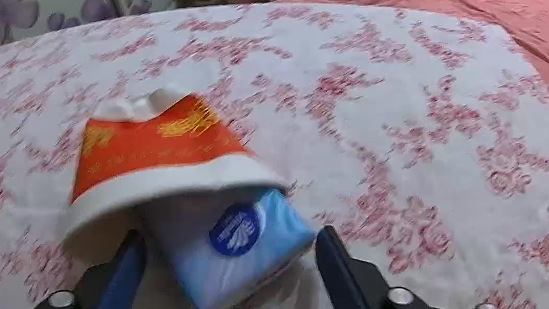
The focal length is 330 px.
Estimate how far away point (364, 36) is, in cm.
23.1
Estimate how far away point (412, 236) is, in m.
0.123
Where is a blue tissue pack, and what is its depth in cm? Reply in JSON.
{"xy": [226, 242], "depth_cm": 10.5}
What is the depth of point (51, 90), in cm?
25.6
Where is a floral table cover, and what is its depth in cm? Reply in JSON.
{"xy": [412, 130], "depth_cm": 16.1}
